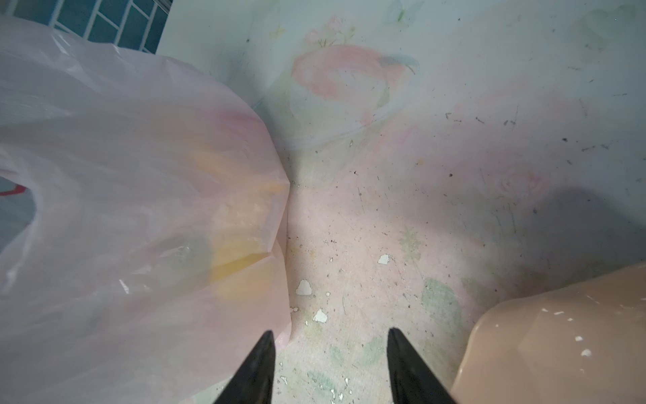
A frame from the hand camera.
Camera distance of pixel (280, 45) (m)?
0.364 meters.
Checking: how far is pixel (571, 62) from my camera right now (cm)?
21.6 centimeters.
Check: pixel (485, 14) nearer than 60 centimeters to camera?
Yes.
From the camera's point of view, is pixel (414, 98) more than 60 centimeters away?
No.
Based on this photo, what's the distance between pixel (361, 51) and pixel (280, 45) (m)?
0.144 meters.
